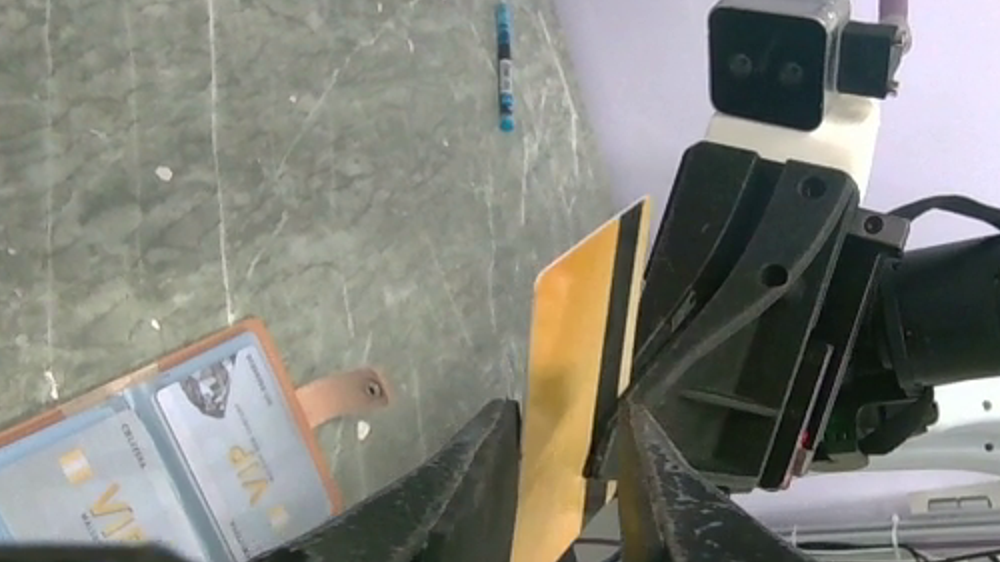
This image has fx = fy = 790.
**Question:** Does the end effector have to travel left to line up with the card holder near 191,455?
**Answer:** yep

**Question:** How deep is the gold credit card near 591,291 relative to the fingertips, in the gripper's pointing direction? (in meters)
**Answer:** About 0.023 meters.

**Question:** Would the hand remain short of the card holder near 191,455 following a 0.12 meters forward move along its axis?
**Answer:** nope

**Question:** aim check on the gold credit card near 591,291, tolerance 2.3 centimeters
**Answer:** yep

